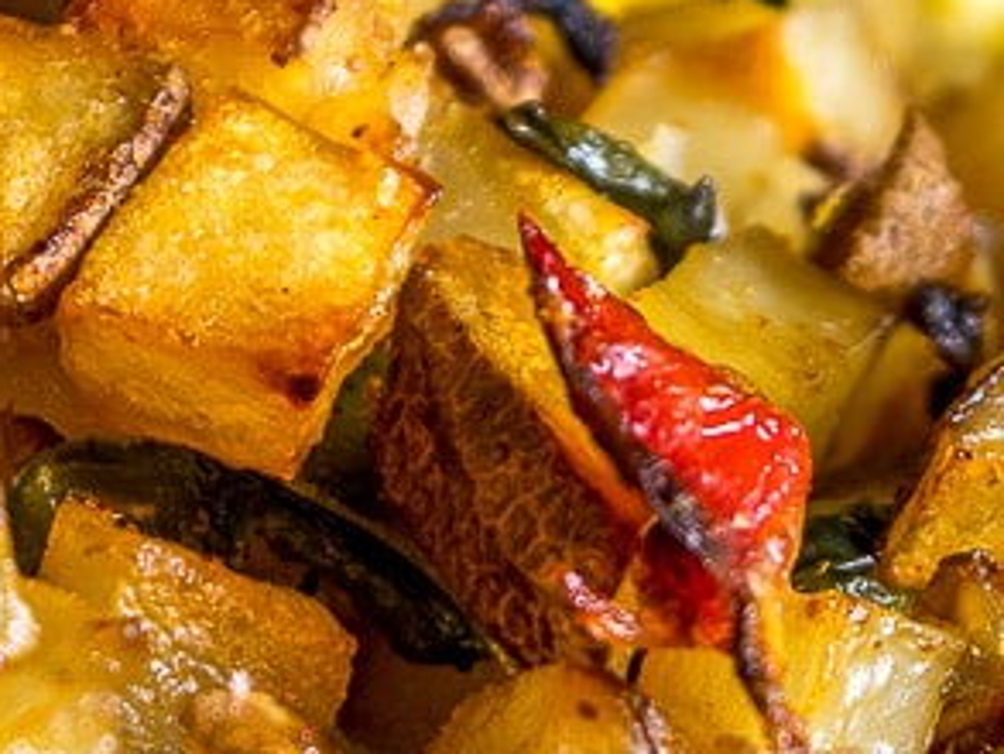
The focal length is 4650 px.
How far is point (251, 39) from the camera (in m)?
0.198
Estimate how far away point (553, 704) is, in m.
0.179
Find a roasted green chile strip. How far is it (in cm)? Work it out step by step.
Location: (245, 532)
Edge pixels: (32, 457), (488, 646)
Apparent span = sqrt((488 - 32)**2 + (646 - 457)**2) = 494 px
True span ~ 2.0 cm
Distance = focal length * true span / apparent span = 4650 * 2.0 / 494 = 18.8 cm
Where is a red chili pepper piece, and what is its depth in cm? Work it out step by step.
Location: (683, 481)
Edge pixels: (532, 221), (800, 748)
Apparent span = sqrt((800 - 532)**2 + (748 - 221)**2) = 591 px
True span ~ 2.3 cm
Distance = focal length * true span / apparent span = 4650 * 2.3 / 591 = 18.1 cm
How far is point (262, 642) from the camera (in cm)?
18.5
